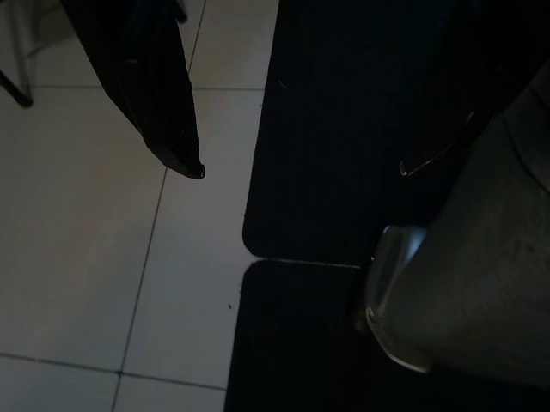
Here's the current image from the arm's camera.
[request] Find the real distance, not the image one, between the spot at pixel <207, 281> and the spot at pixel <282, 368>.
a. 71.6 cm
b. 138.6 cm
c. 37.0 cm
d. 19.1 cm
[reply] d
[request] Find the real distance, not the image one, between the spot at pixel <254, 77> and the spot at pixel <354, 137>.
a. 25.0 cm
b. 13.1 cm
c. 6.9 cm
[reply] a
[request] Find the real distance, not the image one, between the spot at pixel <307, 295> and the spot at pixel <181, 365>.
a. 14.1 cm
b. 39.2 cm
c. 23.5 cm
[reply] c
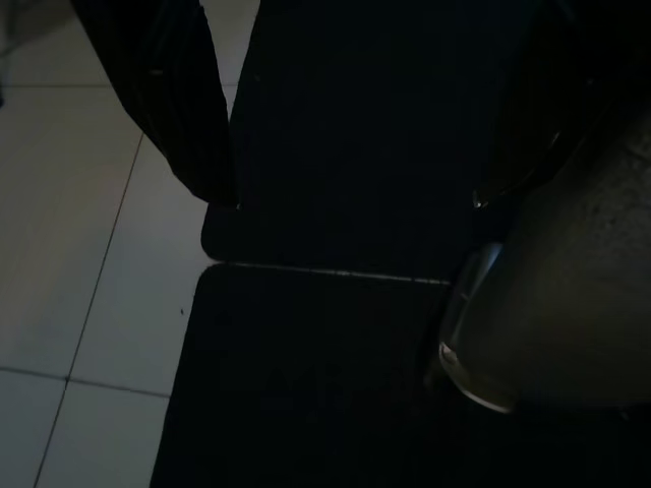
[request] Find the real distance, not the image one, between the spot at pixel <372, 309> and the spot at pixel <364, 145>.
a. 104.5 cm
b. 50.7 cm
c. 24.6 cm
[reply] c
[request] Find the real distance, not the image one, between the spot at pixel <273, 300> and the spot at pixel <377, 324>.
a. 14.8 cm
b. 8.7 cm
[reply] a
[request] Find the real distance, not the image one, between the spot at pixel <65, 332> and the spot at pixel <135, 286>.
a. 52.1 cm
b. 21.3 cm
c. 13.6 cm
d. 33.3 cm
[reply] c
